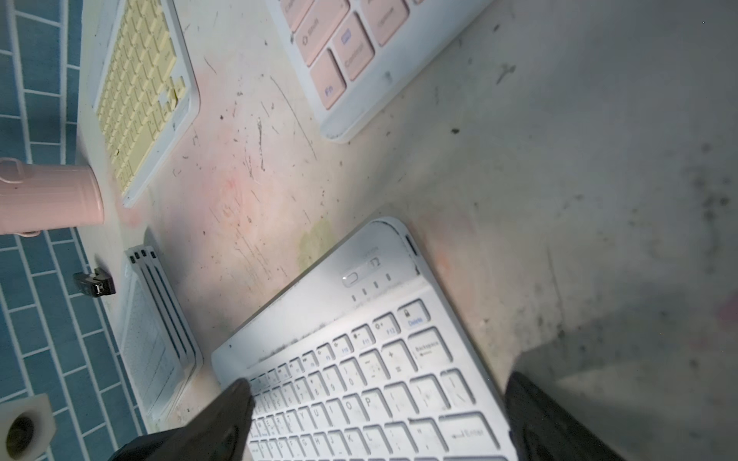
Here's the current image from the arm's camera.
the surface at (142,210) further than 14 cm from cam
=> Yes.
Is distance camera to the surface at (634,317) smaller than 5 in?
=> Yes.
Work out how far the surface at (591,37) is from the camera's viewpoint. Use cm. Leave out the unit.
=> 6.9
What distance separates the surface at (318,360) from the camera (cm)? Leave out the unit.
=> 15.6
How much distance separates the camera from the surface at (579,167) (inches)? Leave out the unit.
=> 3.0
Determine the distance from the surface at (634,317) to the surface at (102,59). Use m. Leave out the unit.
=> 0.467
